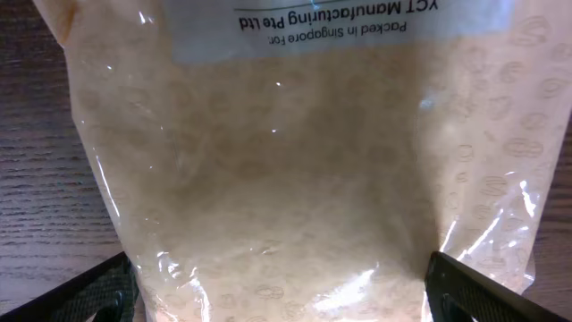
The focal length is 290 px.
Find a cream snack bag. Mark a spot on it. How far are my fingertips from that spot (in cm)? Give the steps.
Where the fingertips would meet: pixel (282, 266), depth ≈ 9.5 cm
Cream snack bag: pixel (323, 137), depth ≈ 7.8 cm
Forward = object depth - fingertip depth = 7.8 - 9.5 = -1.7 cm
Right of the fingertips ≈ 1.1 cm
Down from the fingertips ≈ -4.1 cm
Straight-line distance = √(forward² + right² + down²) = √((-1.7)² + 1.1² + (-4.1)²) = 4.6 cm
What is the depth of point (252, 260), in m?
0.088
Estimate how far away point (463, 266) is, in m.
0.080
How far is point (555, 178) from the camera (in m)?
0.108
